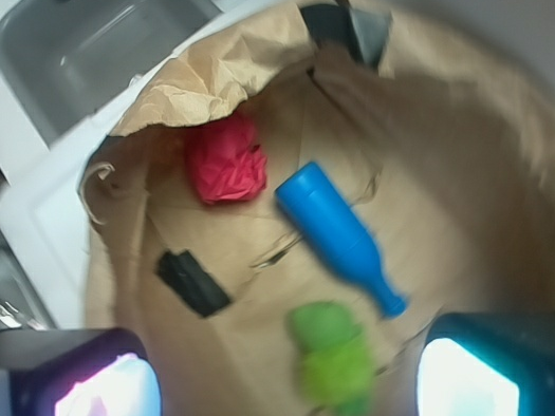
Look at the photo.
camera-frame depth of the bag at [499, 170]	19.7 cm
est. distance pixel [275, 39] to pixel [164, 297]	16.4 cm
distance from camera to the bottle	21.3 cm
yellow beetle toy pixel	not in this picture
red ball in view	true
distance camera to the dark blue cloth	not in the image
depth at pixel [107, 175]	12.0 cm
